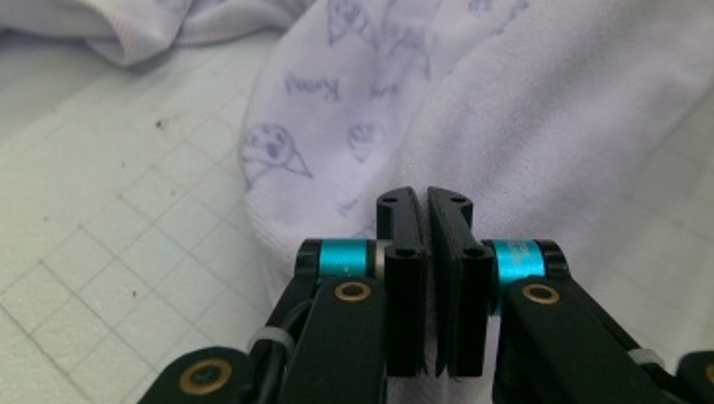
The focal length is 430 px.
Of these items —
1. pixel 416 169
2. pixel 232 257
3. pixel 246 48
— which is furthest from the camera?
pixel 246 48

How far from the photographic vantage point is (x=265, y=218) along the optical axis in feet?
0.533

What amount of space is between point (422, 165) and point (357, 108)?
63mm

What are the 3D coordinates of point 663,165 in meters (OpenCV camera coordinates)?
(0.148, -0.018, 0.197)

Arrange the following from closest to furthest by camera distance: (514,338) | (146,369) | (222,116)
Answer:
(514,338) < (146,369) < (222,116)

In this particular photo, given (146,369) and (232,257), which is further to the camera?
(232,257)

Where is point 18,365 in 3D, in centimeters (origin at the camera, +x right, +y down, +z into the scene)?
(-12.3, 6.0, 16.1)

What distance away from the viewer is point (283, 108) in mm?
179

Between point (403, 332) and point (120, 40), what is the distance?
218 mm

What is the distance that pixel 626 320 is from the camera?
0.528ft

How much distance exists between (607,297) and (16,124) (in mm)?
286

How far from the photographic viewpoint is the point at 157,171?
0.203 m

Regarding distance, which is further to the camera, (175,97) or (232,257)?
(175,97)

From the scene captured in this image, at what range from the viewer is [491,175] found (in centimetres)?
13.8

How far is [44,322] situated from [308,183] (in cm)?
11.5

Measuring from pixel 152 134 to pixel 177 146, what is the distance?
0.63 inches

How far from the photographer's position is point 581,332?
61 mm

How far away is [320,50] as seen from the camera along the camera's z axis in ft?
0.603

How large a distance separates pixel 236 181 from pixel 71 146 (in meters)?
0.086

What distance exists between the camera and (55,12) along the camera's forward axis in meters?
0.224

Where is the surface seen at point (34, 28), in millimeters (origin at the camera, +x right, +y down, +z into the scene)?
(-171, -92, 234)

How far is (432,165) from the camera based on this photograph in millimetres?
134

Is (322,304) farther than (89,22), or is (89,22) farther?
(89,22)
